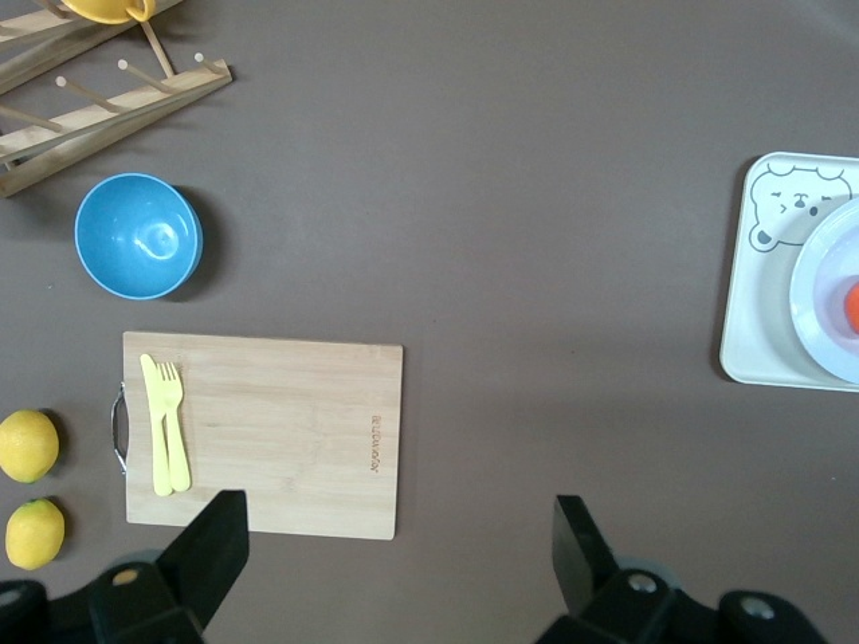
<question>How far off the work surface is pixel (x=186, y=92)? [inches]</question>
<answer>1.0</answer>
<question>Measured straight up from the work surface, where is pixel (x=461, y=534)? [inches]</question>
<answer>0.0</answer>
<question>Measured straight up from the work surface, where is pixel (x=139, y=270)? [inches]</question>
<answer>1.0</answer>
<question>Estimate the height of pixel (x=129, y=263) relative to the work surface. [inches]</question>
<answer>1.0</answer>
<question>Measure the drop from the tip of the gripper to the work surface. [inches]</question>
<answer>17.9</answer>
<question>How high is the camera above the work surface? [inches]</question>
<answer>24.1</answer>
